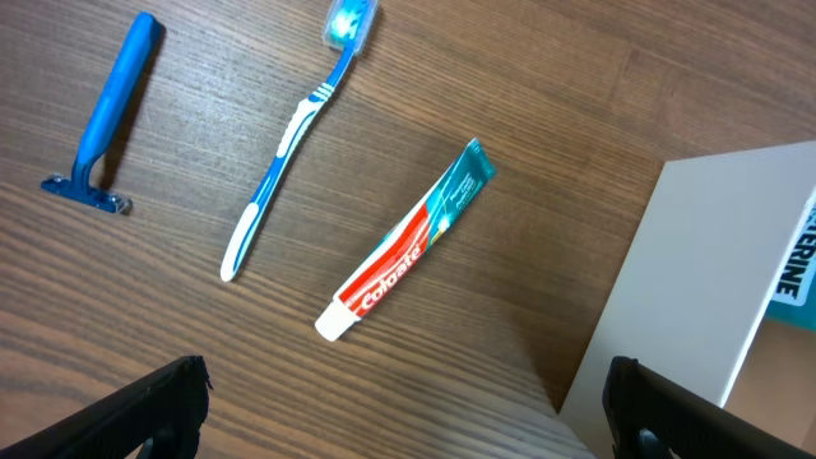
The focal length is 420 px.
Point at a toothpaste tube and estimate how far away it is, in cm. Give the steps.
Pixel: (409, 240)
Opposite edges: (323, 336), (485, 156)
Apparent span = sqrt((485 - 323)^2 + (336 - 156)^2) = 242 px
Real span ≈ 14.3 cm
Depth = focal length * real span / apparent span = 420 * 14.3 / 242 = 24.8 cm
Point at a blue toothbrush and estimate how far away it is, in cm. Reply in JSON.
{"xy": [349, 19], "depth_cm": 23.4}
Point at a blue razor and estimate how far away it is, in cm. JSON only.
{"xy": [74, 189], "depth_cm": 22.3}
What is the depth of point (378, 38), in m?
0.25
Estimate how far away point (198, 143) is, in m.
0.24
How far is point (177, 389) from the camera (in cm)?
8.4
